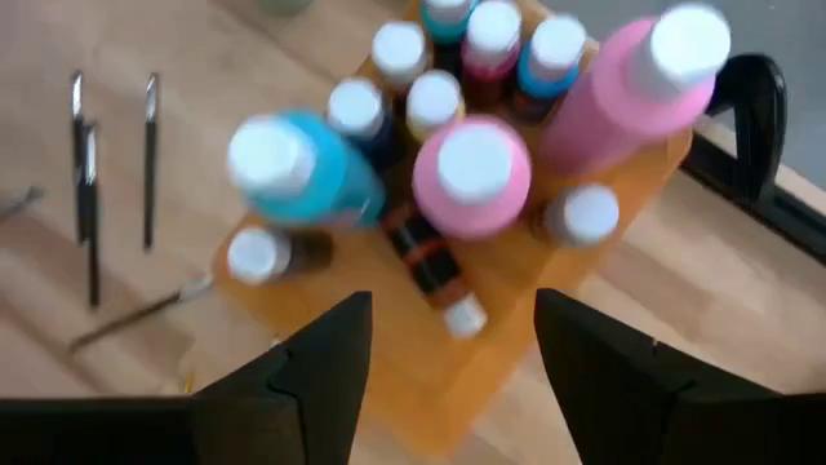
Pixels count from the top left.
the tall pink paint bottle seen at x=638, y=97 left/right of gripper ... Right.
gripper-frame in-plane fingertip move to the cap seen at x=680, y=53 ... Right by 3.1 inches, then up by 2.5 inches.
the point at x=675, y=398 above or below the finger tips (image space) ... Below.
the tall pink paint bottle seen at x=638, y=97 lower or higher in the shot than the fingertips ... Higher.
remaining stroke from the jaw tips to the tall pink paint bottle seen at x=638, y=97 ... 3.2 inches.
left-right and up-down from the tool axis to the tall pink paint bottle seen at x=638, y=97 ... Right by 3.0 inches, then up by 1.9 inches.
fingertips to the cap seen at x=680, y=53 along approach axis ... 2.5 inches.
